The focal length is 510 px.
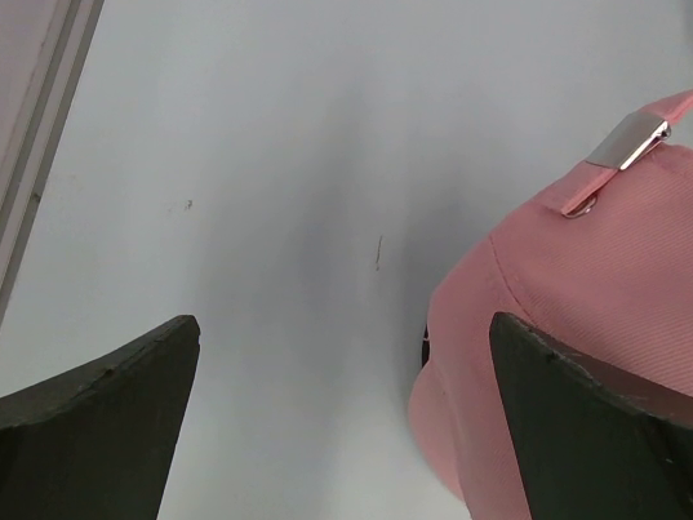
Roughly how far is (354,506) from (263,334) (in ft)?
0.418

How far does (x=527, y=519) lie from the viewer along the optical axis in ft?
0.504

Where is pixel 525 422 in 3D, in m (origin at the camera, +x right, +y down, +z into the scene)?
(0.043, 0.039, 0.121)

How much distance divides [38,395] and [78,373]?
11mm

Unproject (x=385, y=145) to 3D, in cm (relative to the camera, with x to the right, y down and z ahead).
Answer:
(2.9, -8.6, 37.8)

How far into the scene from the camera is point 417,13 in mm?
403

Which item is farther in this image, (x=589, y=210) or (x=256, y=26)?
(x=256, y=26)

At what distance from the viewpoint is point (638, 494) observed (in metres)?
0.074

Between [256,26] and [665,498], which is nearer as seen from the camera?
[665,498]

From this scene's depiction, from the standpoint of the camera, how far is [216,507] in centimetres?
32.3

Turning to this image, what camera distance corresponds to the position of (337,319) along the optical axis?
0.350 meters

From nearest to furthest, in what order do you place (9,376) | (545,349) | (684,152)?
(545,349) → (684,152) → (9,376)

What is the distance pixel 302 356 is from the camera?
344 millimetres

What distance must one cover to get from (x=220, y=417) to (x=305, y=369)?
0.211 ft

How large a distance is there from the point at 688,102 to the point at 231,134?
0.972 ft

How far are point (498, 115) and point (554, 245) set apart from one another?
0.258 metres

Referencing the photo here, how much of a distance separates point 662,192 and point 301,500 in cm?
28.0

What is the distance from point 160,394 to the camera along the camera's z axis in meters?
0.119

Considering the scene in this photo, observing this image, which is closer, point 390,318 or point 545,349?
point 545,349

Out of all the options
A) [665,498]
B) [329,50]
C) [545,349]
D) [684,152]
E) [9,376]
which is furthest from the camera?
[329,50]

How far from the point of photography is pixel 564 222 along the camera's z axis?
0.160 metres

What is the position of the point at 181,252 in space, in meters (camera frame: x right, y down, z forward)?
(-0.117, -0.005, 0.356)

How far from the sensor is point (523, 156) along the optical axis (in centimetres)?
38.0
